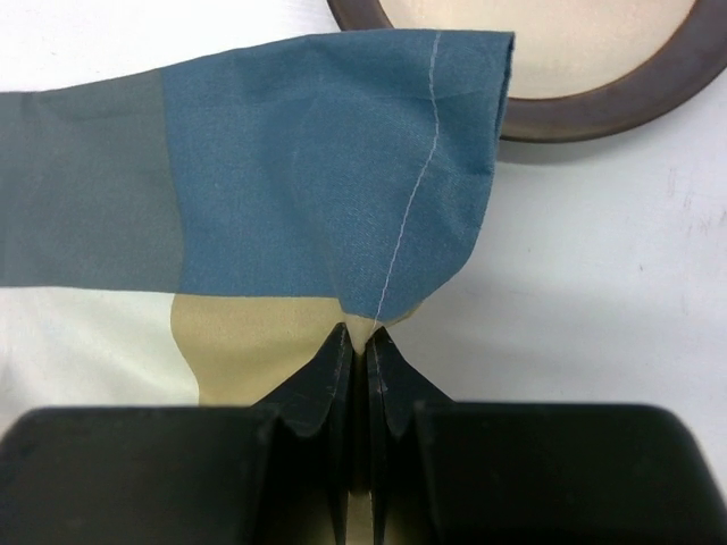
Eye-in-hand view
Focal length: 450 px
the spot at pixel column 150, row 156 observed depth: 236 mm
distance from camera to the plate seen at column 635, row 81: 221 mm
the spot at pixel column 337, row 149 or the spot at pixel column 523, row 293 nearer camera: the spot at pixel column 337, row 149
